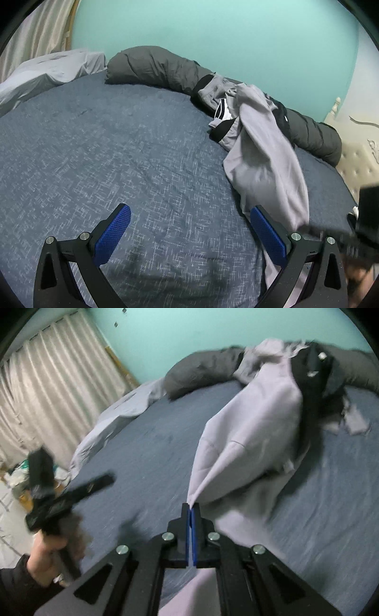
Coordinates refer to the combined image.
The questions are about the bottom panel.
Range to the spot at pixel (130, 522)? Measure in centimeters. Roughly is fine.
33 cm
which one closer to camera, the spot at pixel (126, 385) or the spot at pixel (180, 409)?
the spot at pixel (180, 409)
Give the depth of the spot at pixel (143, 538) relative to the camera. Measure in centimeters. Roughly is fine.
28 cm
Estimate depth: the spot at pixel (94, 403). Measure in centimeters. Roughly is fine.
131 cm
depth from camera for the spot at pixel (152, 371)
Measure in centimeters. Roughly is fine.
132 cm
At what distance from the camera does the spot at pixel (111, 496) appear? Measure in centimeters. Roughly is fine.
46 cm
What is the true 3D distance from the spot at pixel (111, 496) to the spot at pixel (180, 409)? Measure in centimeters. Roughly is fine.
55 cm
